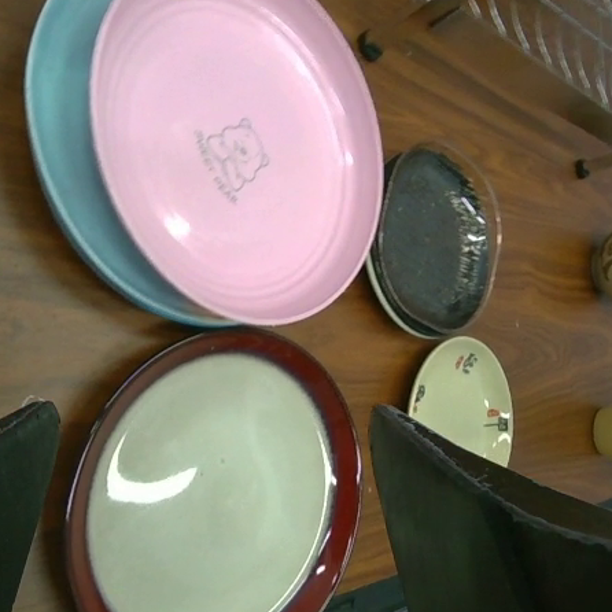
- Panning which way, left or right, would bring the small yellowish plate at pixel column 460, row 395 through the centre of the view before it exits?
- right
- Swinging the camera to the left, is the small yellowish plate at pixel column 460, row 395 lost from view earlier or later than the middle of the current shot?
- earlier
